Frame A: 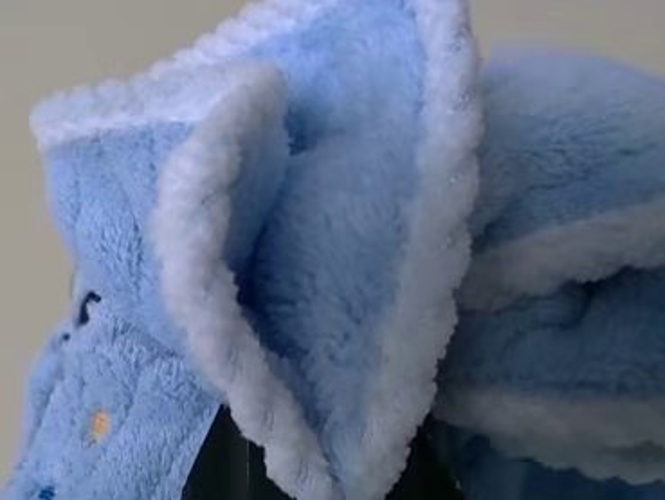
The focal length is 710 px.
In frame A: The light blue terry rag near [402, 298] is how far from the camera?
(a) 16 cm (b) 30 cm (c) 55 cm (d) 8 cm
d
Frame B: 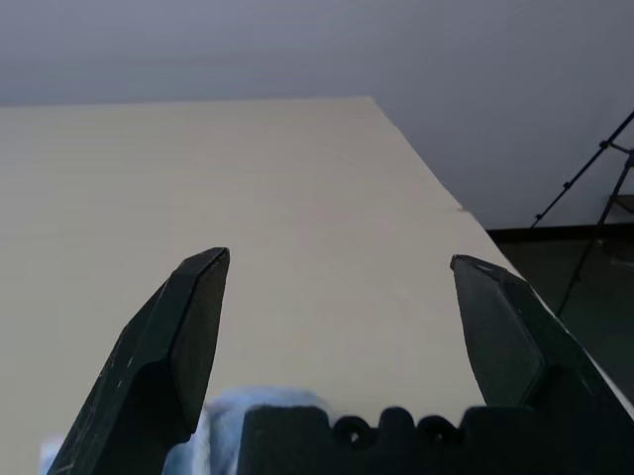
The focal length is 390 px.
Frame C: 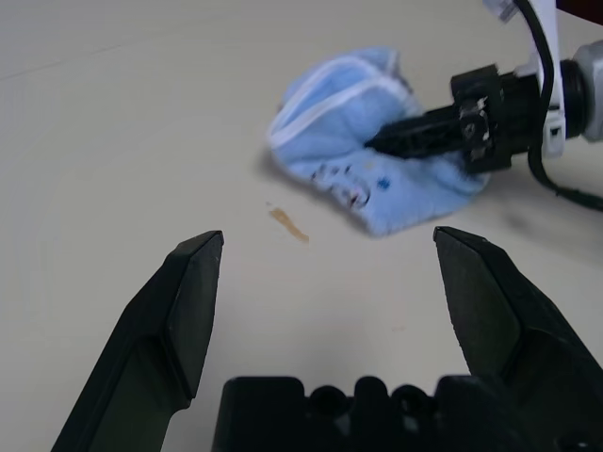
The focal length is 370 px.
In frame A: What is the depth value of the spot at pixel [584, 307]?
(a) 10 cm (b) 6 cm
a
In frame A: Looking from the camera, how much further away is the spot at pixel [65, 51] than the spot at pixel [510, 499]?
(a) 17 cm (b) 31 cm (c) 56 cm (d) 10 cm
d
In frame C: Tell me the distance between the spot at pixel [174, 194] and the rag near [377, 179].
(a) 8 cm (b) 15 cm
b
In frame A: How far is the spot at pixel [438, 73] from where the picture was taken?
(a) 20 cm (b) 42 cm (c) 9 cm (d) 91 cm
c
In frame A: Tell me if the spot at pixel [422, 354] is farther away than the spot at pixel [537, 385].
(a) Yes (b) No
b
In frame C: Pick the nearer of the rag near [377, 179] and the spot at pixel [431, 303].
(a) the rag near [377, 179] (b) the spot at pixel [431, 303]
b
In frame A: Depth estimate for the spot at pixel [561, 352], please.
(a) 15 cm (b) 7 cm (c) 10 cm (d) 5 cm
c
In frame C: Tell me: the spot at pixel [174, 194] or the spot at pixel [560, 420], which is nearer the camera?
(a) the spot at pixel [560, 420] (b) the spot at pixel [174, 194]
a
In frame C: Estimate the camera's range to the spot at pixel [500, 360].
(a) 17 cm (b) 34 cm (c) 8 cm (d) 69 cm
c
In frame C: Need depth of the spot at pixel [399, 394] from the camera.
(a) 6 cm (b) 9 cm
a
